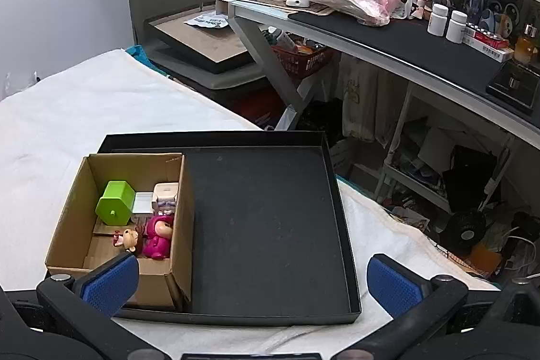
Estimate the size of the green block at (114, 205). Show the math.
True span: about 7.2 cm
Edges: (107, 225), (125, 181)
Apparent span = sqrt((125 - 107)^2 + (225 - 181)^2) = 48 px
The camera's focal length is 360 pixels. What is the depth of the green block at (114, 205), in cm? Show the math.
Depth = focal length * true span / apparent span = 360 * 7.2 / 48 = 54.0 cm
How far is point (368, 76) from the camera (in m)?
0.85
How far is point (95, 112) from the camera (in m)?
0.78
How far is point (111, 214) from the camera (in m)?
0.50
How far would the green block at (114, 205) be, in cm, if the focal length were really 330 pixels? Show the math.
Depth = focal length * true span / apparent span = 330 * 7.2 / 48 = 49.5 cm
